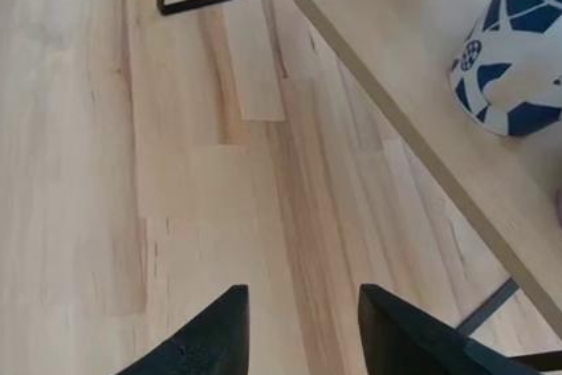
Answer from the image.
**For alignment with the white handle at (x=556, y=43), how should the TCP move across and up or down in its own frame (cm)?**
Go 10.4 centimetres to the right and 6.5 centimetres up.

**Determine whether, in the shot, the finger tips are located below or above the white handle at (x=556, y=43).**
In the shot, the finger tips are below the white handle at (x=556, y=43).

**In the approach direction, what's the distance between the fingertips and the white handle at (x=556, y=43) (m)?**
That'd be 0.090 metres.

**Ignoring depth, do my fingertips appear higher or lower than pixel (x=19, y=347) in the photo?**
The fingertips are higher in the photo.

